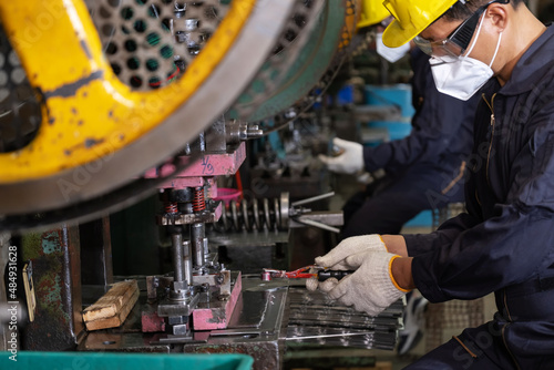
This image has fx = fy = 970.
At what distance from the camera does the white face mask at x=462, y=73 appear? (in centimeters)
181
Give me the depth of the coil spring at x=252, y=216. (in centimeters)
231
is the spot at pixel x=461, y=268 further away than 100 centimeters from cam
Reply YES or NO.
YES.
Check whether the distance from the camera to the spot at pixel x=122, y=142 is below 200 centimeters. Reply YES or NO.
YES.
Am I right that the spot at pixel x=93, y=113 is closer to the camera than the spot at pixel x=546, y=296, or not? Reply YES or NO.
YES.
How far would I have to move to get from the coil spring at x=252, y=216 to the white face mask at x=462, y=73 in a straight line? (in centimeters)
70
